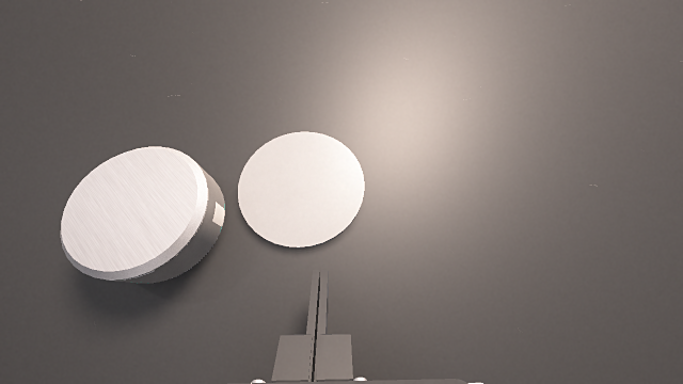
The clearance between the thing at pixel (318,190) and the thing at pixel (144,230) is 1 centimetre.
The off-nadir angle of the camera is 23 degrees.
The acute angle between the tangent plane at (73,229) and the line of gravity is 90 degrees.
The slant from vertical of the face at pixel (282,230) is 90 degrees.
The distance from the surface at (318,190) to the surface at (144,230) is 11 centimetres.
